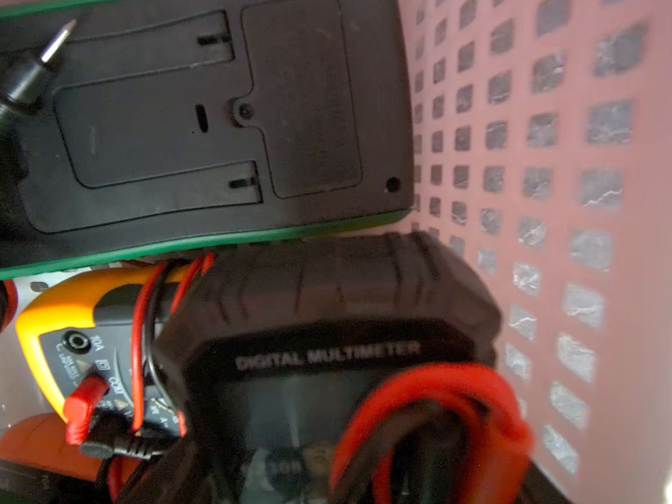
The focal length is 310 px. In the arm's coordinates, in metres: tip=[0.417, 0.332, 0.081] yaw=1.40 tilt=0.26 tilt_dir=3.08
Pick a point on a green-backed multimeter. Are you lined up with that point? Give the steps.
Green-backed multimeter: at (195, 116)
Where the gripper would land: (347, 367)
Gap right in the picture ≈ -0.050 m
Gap up in the picture ≈ 0.086 m
Picture right, in the arm's axes = (cos(yaw), sin(yaw)) = (cos(1.40), sin(1.40)) = (0.170, 0.985)
Picture up, in the arm's axes = (-sin(yaw), cos(yaw)) = (-0.985, 0.170)
Move = gap right × picture right + gap up × picture up = -0.050 × (0.170, 0.985) + 0.086 × (-0.985, 0.170) = (-0.093, -0.035) m
New position = tip + move = (0.417, 0.332) + (-0.093, -0.035) = (0.324, 0.297) m
Length of the move = √((-0.093)² + (-0.035)²) = 0.099 m
Lined up (within 0.02 m)? 0.099 ≥ 0.02, so no
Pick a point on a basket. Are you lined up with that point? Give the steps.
Basket: at (575, 163)
Where the gripper would land: (347, 367)
Gap right in the picture ≈ 0.043 m
Gap up in the picture ≈ 0.071 m
Picture right, in the arm's axes = (cos(yaw), sin(yaw)) = (cos(1.40), sin(1.40)) = (0.170, 0.985)
Picture up, in the arm's axes = (-sin(yaw), cos(yaw)) = (-0.985, 0.170)
Move = gap right × picture right + gap up × picture up = 0.043 × (0.170, 0.985) + 0.071 × (-0.985, 0.170) = (-0.063, 0.054) m
New position = tip + move = (0.417, 0.332) + (-0.063, 0.054) = (0.354, 0.386) m
Length of the move = √((-0.063)² + 0.054²) = 0.083 m
Lined up (within 0.02 m)? 0.083 ≥ 0.02, so no
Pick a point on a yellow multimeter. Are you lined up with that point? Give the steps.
Yellow multimeter: at (54, 318)
Where the gripper would land: (347, 367)
Gap right in the picture ≈ -0.098 m
Gap up in the picture ≈ 0.025 m
Picture right, in the arm's axes = (cos(yaw), sin(yaw)) = (cos(1.40), sin(1.40)) = (0.170, 0.985)
Picture up, in the arm's axes = (-sin(yaw), cos(yaw)) = (-0.985, 0.170)
Move = gap right × picture right + gap up × picture up = -0.098 × (0.170, 0.985) + 0.025 × (-0.985, 0.170) = (-0.041, -0.092) m
New position = tip + move = (0.417, 0.332) + (-0.041, -0.092) = (0.376, 0.240) m
Length of the move = √((-0.041)² + (-0.092)²) = 0.101 m
Lined up (within 0.02 m)? 0.101 ≥ 0.02, so no
